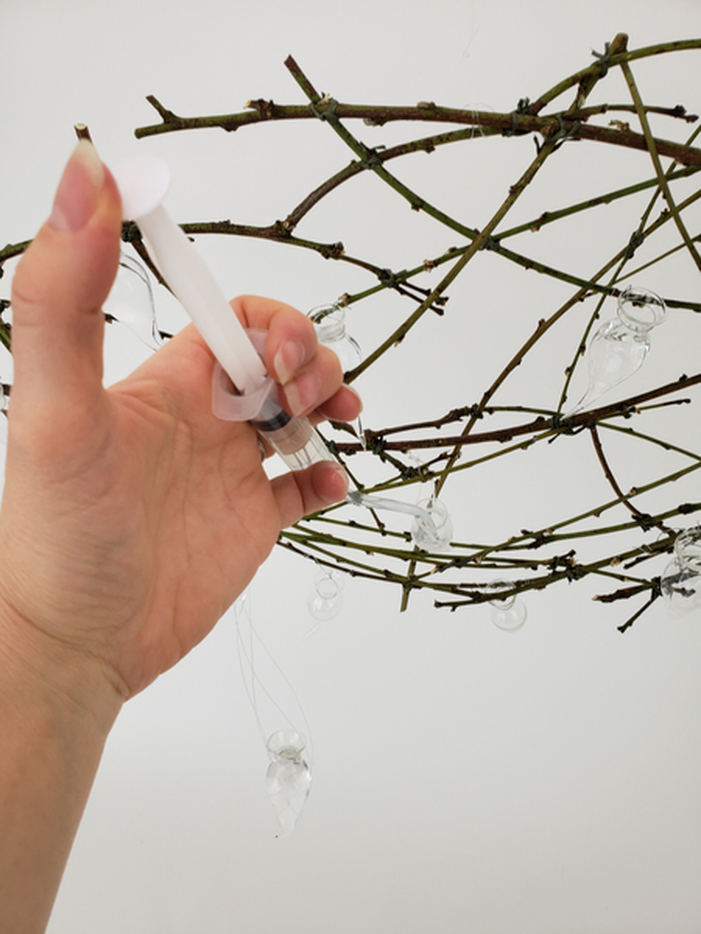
The picture puts the clear plastic syringe at 212,318 at a depth of 40.7 centimetres.
The camera's distance to the point at 120,582 comes out to 49.6 centimetres.
Measured from the camera, the teardrop glass ornament at 622,343 is 44.3 centimetres away.
